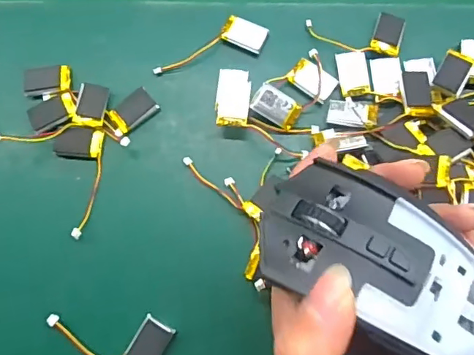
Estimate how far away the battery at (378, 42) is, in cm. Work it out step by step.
Edges: (305, 22), (403, 36)
True size: about 7.1 cm
Size in pixels = sqrt((403 - 305)^2 + (36 - 22)^2) = 99 px
Focal length: about 490 px
Depth = focal length * true size / size in pixels = 490 * 7.1 / 99 = 35.1 cm
